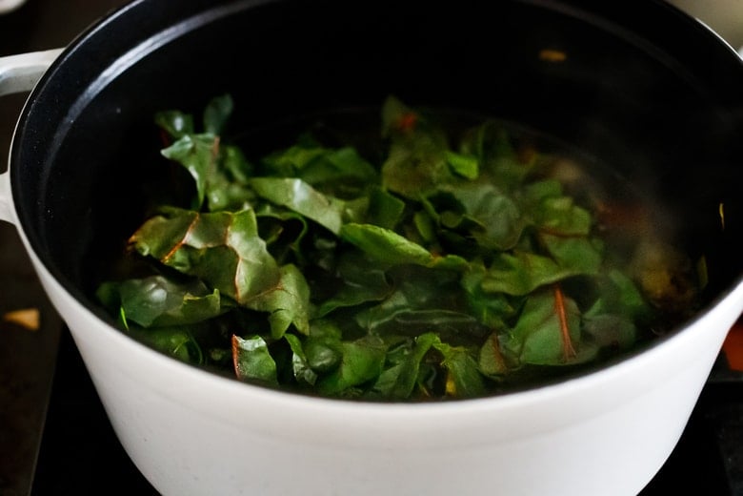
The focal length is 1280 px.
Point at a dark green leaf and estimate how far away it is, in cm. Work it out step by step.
Pixel: (302, 199)
Edges: (252, 178), (342, 217)
Size in pixels = √((342 - 252)² + (217 - 178)²) = 98 px
Real size ≈ 3.4 cm
Distance from the camera = focal length × real size / size in pixels = 1280 × 3.4 / 98 = 44.4 cm
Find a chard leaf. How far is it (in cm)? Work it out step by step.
Pixel: (211, 250)
Edges: (143, 225), (280, 275)
Size in pixels = √((280 - 143)² + (275 - 225)²) = 146 px
Real size ≈ 4.9 cm
Distance from the camera = focal length × real size / size in pixels = 1280 × 4.9 / 146 = 43.0 cm
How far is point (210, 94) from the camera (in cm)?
48.5
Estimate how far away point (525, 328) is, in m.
0.415
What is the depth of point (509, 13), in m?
0.476
